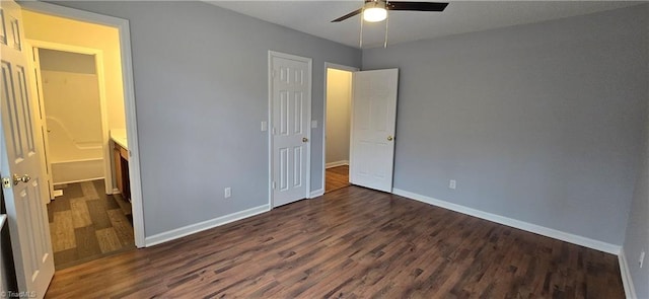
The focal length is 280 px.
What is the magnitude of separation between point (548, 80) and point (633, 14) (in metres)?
0.79

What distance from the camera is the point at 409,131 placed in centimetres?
423

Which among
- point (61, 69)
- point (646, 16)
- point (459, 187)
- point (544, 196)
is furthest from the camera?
point (61, 69)

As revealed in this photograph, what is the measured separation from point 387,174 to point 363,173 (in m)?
0.48

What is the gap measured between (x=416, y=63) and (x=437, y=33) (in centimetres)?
51

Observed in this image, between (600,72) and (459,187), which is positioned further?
(459,187)

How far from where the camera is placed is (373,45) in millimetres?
4359

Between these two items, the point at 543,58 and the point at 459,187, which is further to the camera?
the point at 459,187

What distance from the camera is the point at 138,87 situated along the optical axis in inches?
96.8

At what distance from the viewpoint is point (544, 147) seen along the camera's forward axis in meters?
3.09

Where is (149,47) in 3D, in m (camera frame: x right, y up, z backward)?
(-1.55, 0.91, -2.48)

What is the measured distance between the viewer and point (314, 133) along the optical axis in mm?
4168

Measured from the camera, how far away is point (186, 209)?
9.52 ft

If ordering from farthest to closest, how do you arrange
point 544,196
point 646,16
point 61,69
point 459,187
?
point 61,69 → point 459,187 → point 544,196 → point 646,16

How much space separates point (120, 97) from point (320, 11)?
331cm

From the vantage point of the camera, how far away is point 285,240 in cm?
288

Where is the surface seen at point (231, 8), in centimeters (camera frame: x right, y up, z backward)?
(-97, 147, -292)

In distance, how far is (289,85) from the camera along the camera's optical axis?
3.67m

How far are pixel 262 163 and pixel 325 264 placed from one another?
1559 millimetres

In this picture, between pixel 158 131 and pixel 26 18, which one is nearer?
pixel 158 131

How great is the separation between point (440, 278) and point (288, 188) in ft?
7.34

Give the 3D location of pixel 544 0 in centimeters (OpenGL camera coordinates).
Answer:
(195, 133, -249)

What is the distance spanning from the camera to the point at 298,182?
4055mm
